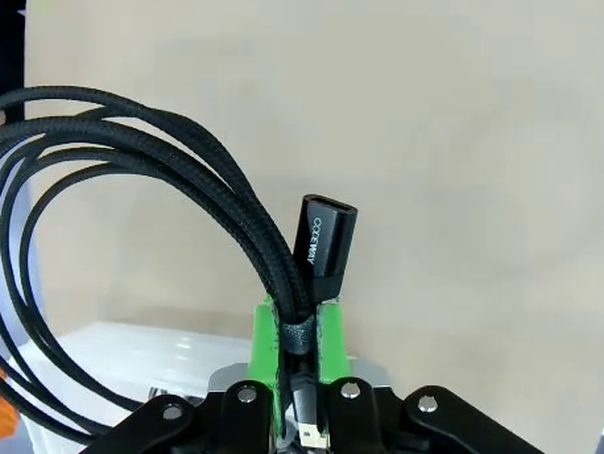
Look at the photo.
<question>Is the spot at pixel (303, 396) nearer to the point the photo was taken from than the spot at pixel (545, 255)?
(A) Yes (B) No</question>
<answer>(A) Yes</answer>
<question>What is the distance between the camera and the spot at pixel (467, 114)?
(A) 335 mm (B) 586 mm (C) 191 mm (D) 109 mm</question>
<answer>(A) 335 mm</answer>
<question>what depth is the spot at pixel (416, 432) at
(A) 32 mm (B) 46 mm (C) 98 mm (D) 67 mm</question>
<answer>(C) 98 mm</answer>
<question>Quick one: the spot at pixel (503, 345) nearer the lens than the spot at pixel (241, 433)?
(A) No (B) Yes</question>
<answer>(A) No</answer>
<question>I'd like to know the distance between the spot at pixel (503, 345) and the spot at pixel (303, 396).
(A) 285 mm (B) 479 mm</question>
<answer>(A) 285 mm</answer>
<question>Distance of the spot at pixel (392, 188) from the lens?
(A) 1370 mm (B) 2663 mm (C) 363 mm (D) 705 mm</question>
<answer>(C) 363 mm</answer>
<question>Between the spot at pixel (241, 433) and the spot at pixel (467, 114), how far is it?
(A) 43 mm (B) 305 mm (C) 158 mm (D) 82 mm</question>
<answer>(B) 305 mm</answer>
<question>Compute the norm of the vector from the spot at pixel (416, 432) to the spot at pixel (545, 255).
(A) 598 mm (B) 1202 mm (C) 2417 mm (D) 297 mm</question>
<answer>(D) 297 mm</answer>
